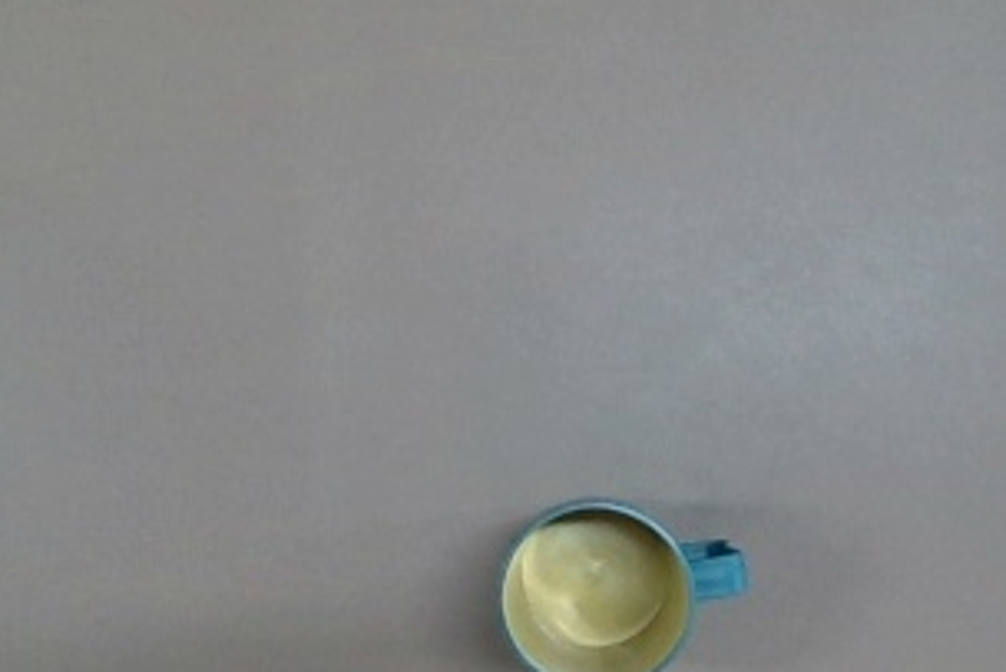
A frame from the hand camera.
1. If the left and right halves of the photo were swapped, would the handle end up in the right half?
no
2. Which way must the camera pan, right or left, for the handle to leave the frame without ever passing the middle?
left
